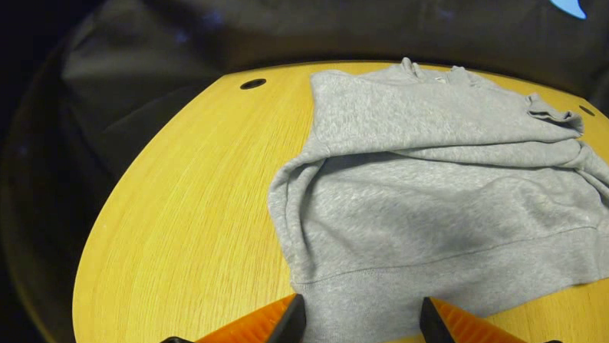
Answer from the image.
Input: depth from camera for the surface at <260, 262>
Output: 15.2 centimeters
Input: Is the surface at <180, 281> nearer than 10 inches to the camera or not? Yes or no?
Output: yes
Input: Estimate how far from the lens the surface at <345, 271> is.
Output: 12.8 centimeters
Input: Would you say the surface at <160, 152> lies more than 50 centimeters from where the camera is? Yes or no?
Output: no
